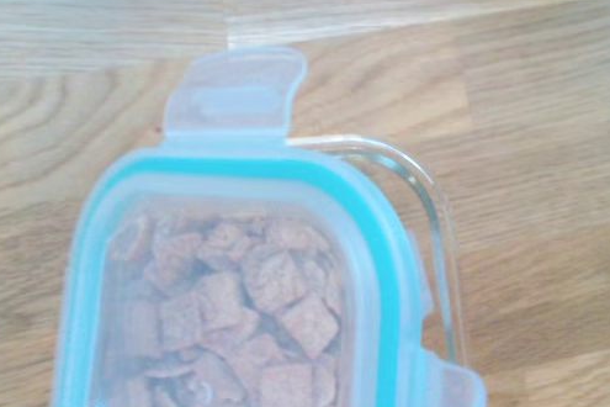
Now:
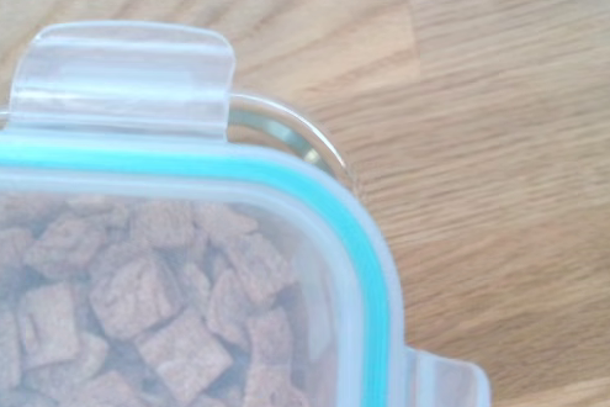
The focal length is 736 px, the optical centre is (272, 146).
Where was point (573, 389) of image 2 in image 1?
[580, 359]
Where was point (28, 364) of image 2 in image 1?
[207, 328]
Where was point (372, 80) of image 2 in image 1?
[436, 130]
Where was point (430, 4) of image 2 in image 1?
[478, 75]
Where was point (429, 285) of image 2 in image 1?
[477, 282]
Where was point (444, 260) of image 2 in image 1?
[488, 264]
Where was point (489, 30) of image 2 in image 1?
[521, 95]
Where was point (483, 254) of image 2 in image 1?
[516, 260]
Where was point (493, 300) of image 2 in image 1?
[523, 293]
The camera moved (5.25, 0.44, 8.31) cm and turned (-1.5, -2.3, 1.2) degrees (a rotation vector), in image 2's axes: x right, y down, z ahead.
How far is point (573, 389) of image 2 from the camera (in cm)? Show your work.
Same point in image 1: (580, 359)
Lens distortion: small
With the camera's turn undone = (580, 359) rotated by (1.5, 2.3, -1.2) degrees = (617, 335)
Parallax in y = 335 - 389 = -54 px
Pixels from centre = 335 - 146 = 189 px
Depth = (focal length * move down - pixels from centre * move ahead) / parallax = (736 * 0.44 - 189 * 8.31) / (-54) = (323.84 - 1570.59) / (-54) = -1246.75 / (-54) = 23.1 cm
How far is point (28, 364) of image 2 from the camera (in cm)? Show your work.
Same point in image 1: (207, 328)
Lens distortion: small
With the camera's turn undone = (207, 328) rotated by (1.5, 2.3, -1.2) degrees = (241, 308)
Parallax in x = 241 - 28 = 213 px
Pixels from centre = 241 - 272 = -31 px
Depth = (focal length * move right - pixels from centre * move ahead) / parallax = (736 * 5.25 - (-31) * 8.31) / 213 = (3864 - (-257.61)) / 213 = 4121.61 / 213 = 19.4 cm
